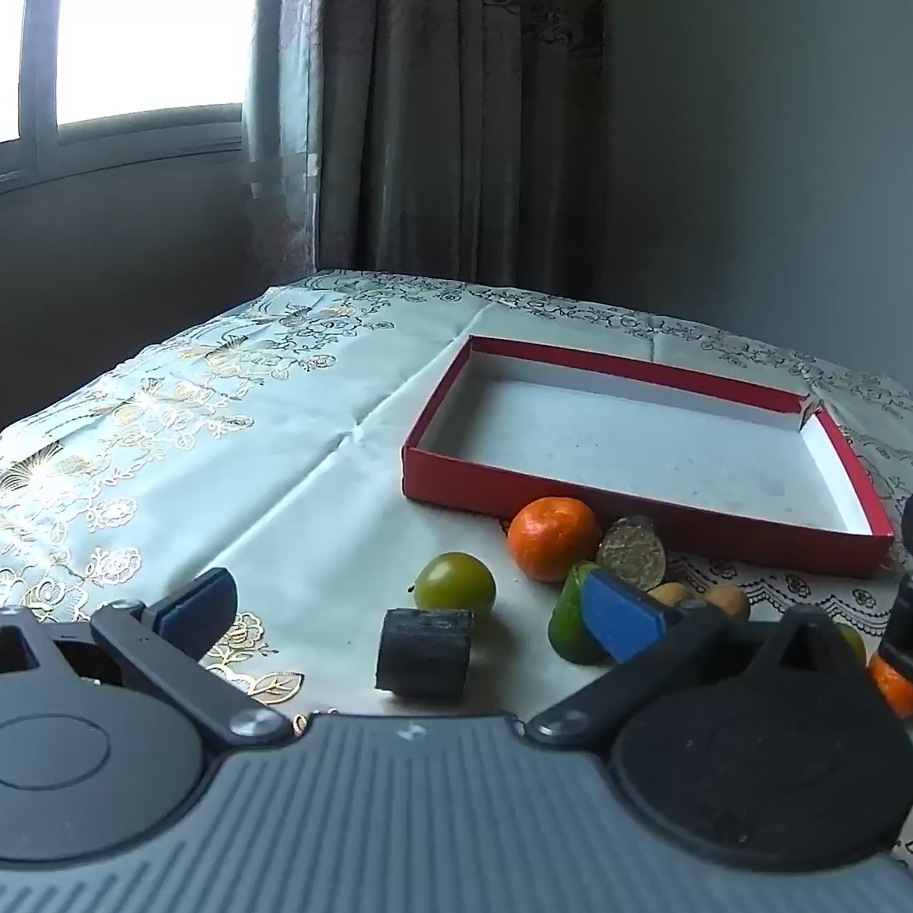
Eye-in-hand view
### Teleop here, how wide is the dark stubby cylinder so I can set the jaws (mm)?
~33 millimetres

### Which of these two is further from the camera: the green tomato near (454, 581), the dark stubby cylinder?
the green tomato

